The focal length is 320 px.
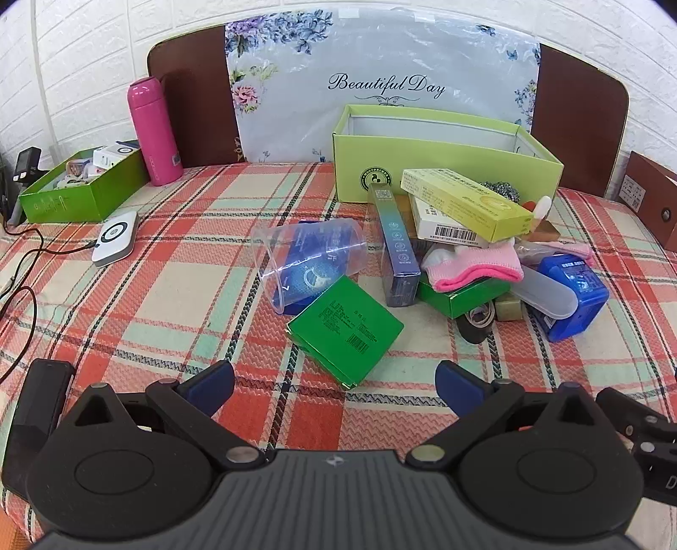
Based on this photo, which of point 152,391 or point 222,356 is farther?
point 222,356

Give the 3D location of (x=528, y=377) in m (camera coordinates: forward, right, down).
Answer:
(0.199, 0.147, 0.069)

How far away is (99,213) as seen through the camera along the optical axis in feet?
1.24

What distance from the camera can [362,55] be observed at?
358mm

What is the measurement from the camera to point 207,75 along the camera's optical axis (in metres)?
0.39

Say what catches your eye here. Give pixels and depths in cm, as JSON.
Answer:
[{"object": "yellow carton", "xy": [461, 201], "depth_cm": 23.6}, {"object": "pink flask", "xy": [155, 131], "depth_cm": 40.8}, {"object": "tall dark-blue carton", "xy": [396, 249], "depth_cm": 25.1}, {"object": "blue square tub", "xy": [573, 292], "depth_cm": 18.1}, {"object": "flat green carton", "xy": [345, 328], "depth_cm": 21.2}, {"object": "open light-green box", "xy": [437, 150], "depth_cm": 30.1}]

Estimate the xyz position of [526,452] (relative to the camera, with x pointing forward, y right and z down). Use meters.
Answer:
(0.053, 0.043, 0.037)

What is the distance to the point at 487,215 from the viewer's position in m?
0.22

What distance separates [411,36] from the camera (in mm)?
327

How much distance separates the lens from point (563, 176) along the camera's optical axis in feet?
1.39

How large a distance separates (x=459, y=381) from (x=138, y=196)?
0.53m

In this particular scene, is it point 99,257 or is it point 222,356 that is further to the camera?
point 99,257

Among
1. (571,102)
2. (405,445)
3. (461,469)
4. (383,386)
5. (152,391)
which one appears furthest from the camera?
(571,102)

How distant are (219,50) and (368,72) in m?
0.23

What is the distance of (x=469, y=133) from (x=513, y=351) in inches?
13.78

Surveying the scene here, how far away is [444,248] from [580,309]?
127 millimetres

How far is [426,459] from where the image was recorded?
0.06m

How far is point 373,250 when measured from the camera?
0.31m
